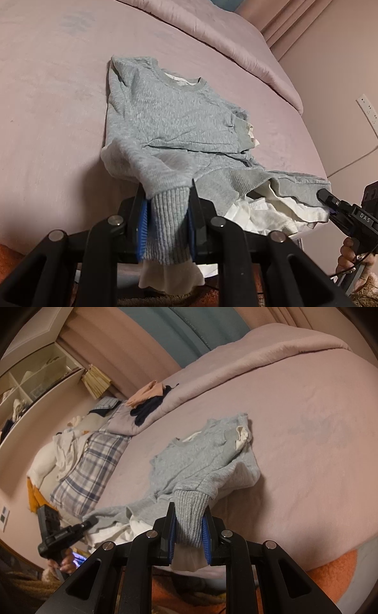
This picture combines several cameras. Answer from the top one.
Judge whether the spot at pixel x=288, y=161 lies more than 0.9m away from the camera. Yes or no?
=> no
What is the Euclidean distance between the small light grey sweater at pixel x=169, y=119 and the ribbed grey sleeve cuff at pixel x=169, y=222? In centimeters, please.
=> My estimate is 25.3cm.
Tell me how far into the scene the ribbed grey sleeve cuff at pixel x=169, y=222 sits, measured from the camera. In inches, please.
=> Around 3.7in.
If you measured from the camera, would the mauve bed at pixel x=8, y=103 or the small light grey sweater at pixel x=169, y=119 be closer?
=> The mauve bed sits closer.
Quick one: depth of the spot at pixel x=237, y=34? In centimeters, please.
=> Approximately 95.8cm.
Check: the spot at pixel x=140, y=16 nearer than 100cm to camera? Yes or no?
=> yes
